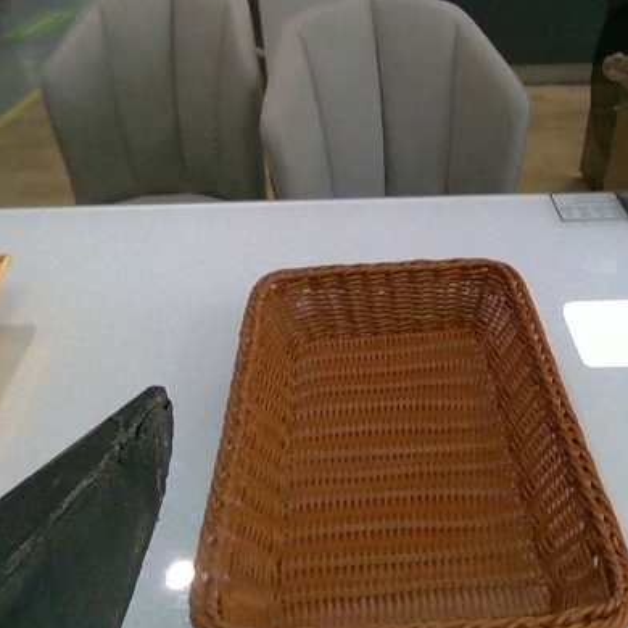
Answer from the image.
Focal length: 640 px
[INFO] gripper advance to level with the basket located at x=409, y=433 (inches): 11.8
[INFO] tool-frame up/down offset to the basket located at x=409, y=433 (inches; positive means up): -12.0
